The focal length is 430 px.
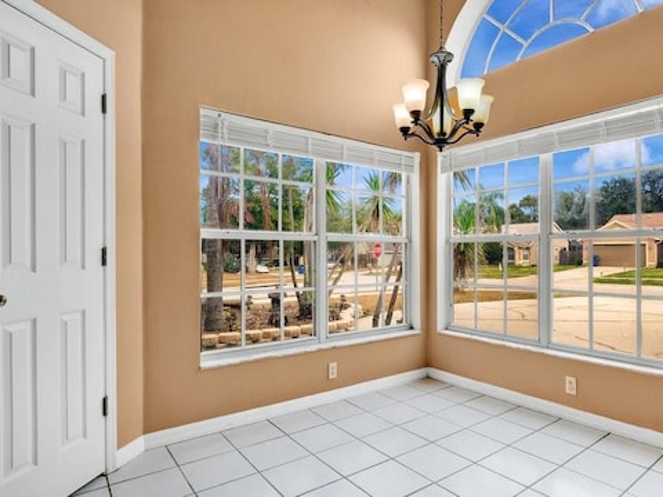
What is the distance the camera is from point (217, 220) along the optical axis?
320 centimetres

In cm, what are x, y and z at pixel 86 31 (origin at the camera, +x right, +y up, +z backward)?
(-129, 115, -243)

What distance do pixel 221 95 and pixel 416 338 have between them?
270 cm

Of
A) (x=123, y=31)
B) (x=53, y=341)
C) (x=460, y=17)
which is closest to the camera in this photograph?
(x=53, y=341)

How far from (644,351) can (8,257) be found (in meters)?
3.61

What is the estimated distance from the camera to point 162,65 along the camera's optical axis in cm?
291

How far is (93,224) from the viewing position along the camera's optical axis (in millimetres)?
2477

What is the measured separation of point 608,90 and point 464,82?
53.6 inches

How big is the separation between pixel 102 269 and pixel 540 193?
308cm

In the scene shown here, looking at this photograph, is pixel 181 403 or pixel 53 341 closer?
pixel 53 341

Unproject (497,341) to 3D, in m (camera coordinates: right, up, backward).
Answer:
(1.42, -0.80, -3.55)

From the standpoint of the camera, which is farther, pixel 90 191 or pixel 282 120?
pixel 282 120

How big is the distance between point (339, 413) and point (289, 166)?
1.96m

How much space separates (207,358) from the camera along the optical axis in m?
3.15

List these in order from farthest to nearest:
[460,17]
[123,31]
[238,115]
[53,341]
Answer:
[460,17] → [238,115] → [123,31] → [53,341]

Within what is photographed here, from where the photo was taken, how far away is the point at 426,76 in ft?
13.8

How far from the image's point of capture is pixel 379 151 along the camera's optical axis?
12.7 feet

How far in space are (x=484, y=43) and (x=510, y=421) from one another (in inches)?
126

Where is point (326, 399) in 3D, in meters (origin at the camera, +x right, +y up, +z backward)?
(-0.03, -1.23, -3.53)

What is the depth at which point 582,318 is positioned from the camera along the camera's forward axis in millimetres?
3040

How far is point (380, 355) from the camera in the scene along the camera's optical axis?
12.7 ft

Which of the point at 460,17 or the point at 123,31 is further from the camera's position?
the point at 460,17

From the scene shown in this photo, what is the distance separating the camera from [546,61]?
3.18m
